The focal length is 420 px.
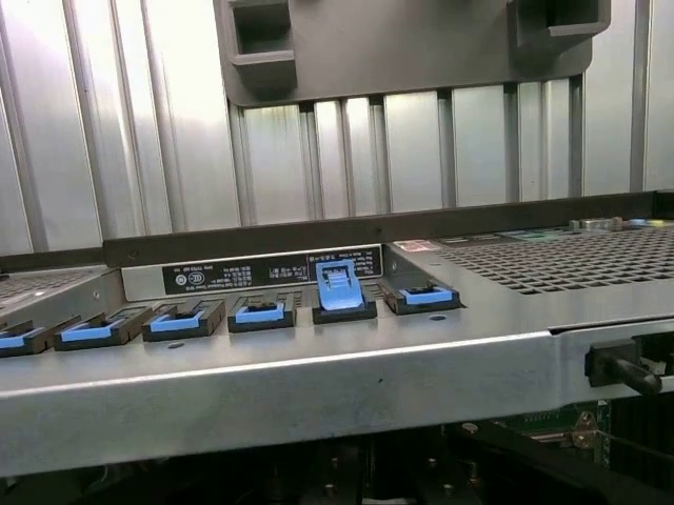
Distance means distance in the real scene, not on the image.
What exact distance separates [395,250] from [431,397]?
0.128m

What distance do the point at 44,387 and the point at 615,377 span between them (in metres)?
0.111

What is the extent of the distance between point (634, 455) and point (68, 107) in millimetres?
395

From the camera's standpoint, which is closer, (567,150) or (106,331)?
(106,331)

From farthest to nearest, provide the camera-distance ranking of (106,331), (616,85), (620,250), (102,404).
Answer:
(616,85)
(620,250)
(106,331)
(102,404)

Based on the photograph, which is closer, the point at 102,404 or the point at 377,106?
the point at 102,404

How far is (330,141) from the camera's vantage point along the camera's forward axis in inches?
9.47

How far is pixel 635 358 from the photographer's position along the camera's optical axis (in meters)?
0.083

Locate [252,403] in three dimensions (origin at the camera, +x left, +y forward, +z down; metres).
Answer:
(0.016, 0.079, 0.028)

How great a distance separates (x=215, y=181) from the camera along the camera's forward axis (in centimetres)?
23.9

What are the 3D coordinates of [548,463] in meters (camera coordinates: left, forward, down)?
(-0.044, 0.085, 0.043)

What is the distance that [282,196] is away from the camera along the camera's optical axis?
243 mm

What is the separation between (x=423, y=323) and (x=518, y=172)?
194 millimetres

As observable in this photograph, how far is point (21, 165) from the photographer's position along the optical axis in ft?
0.758

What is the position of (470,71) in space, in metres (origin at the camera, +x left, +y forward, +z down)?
(-0.077, 0.236, -0.107)

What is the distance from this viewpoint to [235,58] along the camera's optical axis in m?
0.191

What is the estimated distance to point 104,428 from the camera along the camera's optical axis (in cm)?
7.7

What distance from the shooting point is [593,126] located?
248 millimetres

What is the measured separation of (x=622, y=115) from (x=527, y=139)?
0.061 metres

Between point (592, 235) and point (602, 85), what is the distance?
0.108 meters

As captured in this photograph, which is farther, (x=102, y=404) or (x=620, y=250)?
(x=620, y=250)

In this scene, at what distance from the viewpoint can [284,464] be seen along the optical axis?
0.097 m

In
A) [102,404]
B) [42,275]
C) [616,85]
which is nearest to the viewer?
[102,404]
